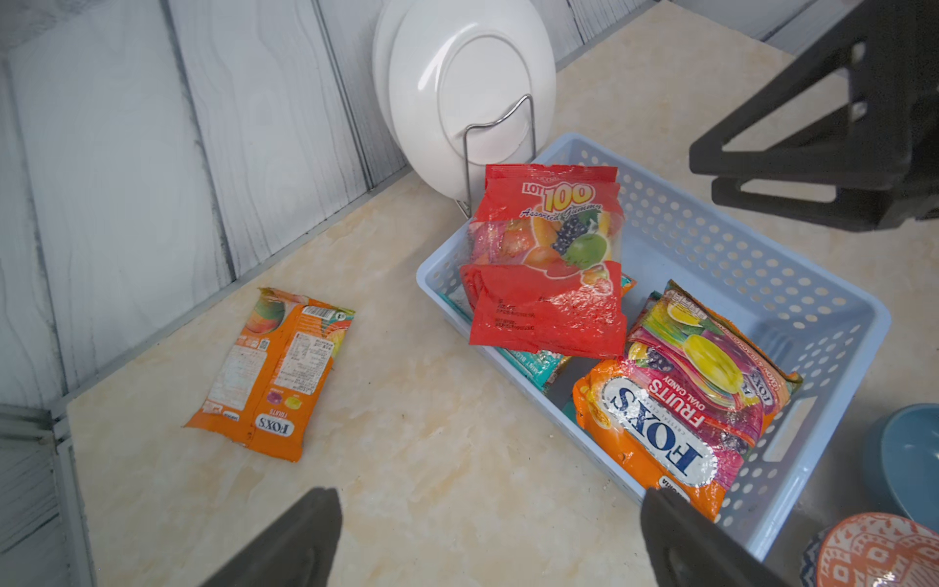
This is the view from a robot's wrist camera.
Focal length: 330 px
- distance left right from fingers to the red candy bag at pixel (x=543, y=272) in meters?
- Close to 0.051 m to the right.
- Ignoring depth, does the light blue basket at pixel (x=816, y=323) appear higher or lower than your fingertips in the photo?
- The light blue basket at pixel (x=816, y=323) is higher in the photo.
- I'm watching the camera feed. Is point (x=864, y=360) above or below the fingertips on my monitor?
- Point (x=864, y=360) appears above the fingertips in the image.
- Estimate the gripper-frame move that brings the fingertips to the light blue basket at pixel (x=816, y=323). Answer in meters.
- Go 0.318 m to the right, 0.061 m down and 0.208 m forward.
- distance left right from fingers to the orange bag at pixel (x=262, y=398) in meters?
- Close to 0.235 m to the left.
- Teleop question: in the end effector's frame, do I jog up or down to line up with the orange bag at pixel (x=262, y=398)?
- In gripper coordinates, pointing straight at the orange bag at pixel (x=262, y=398) requires the gripper to move down.
